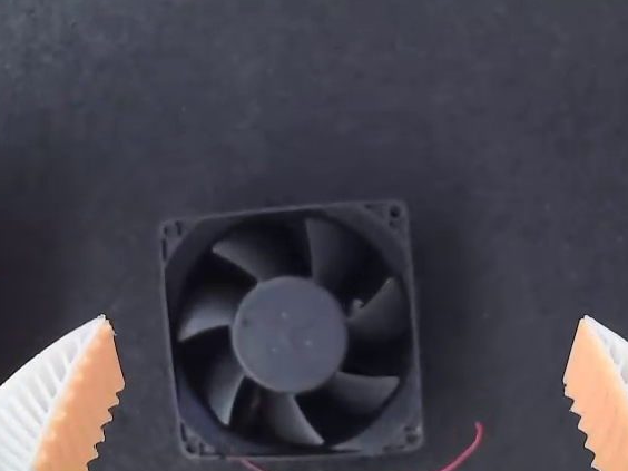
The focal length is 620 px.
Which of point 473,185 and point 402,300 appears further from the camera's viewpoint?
point 473,185

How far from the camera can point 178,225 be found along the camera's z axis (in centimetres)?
22.6

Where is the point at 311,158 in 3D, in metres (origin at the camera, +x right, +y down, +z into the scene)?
(-0.001, -0.032, 0.254)

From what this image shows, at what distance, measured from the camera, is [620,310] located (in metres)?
0.24

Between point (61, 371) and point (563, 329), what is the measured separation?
20.3 cm

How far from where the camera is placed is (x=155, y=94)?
26.2 cm

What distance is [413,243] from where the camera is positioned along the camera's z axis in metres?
0.25

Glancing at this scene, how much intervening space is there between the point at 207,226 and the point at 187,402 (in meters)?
0.07

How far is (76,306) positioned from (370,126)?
0.15 m

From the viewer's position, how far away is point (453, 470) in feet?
0.79

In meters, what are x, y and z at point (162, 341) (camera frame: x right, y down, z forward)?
(-0.066, 0.045, 0.254)

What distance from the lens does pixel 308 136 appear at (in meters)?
0.26

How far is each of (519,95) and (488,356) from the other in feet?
0.37

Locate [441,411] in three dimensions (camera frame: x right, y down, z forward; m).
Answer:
(0.052, 0.073, 0.242)

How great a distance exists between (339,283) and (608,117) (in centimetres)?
14.4

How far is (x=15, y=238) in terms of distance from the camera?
26.4cm

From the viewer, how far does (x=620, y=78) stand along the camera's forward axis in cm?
24.5

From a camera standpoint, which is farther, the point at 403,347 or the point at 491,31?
the point at 491,31

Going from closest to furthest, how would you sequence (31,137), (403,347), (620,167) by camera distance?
1. (403,347)
2. (620,167)
3. (31,137)

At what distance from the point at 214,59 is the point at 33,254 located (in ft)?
0.41

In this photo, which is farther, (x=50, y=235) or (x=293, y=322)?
(x=50, y=235)

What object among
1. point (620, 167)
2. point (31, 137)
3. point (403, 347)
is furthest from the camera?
point (31, 137)

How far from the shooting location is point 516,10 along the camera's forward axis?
0.25m
